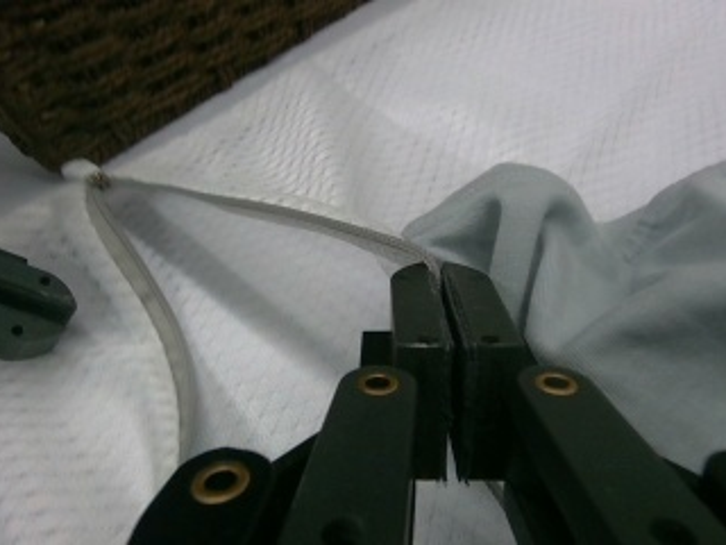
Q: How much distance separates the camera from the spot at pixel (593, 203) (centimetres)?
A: 18.2 cm.
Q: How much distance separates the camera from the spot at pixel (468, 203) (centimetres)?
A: 15.9 cm.
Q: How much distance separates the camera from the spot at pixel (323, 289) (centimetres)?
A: 17.2 cm.
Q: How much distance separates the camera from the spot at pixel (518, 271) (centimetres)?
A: 14.5 cm.
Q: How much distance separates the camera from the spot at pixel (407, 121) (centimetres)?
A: 21.9 cm.
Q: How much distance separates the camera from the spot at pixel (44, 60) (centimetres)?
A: 18.5 cm.
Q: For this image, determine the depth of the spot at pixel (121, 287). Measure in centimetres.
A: 17.8 cm.
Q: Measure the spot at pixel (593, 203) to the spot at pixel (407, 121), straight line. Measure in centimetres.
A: 8.7 cm.
